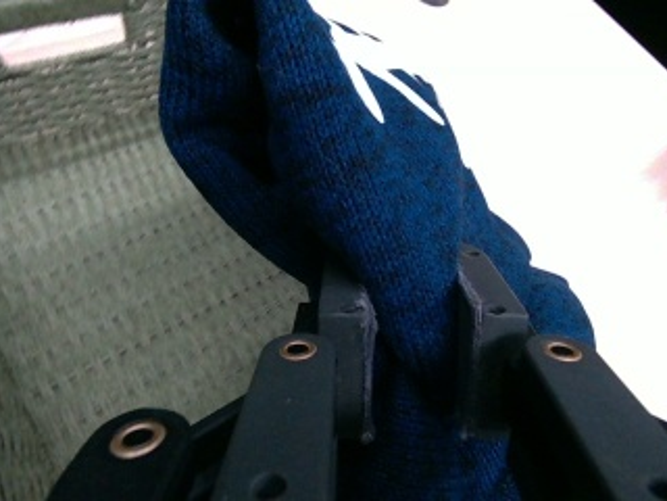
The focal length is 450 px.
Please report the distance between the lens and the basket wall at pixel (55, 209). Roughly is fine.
From where the picture was taken, the basket wall at pixel (55, 209) is about 35 cm away.

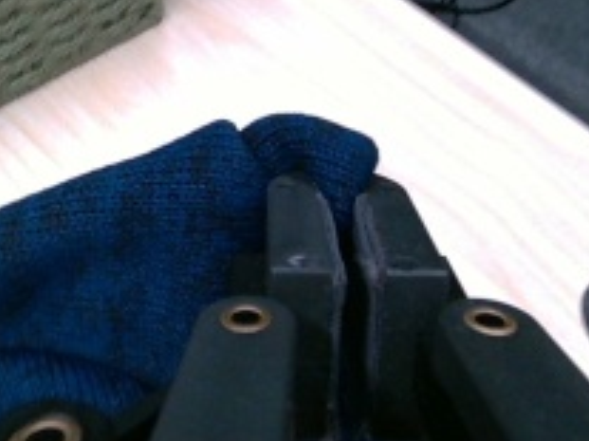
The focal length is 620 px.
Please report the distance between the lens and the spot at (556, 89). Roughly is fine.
From where the picture was taken, the spot at (556, 89) is about 132 cm away.

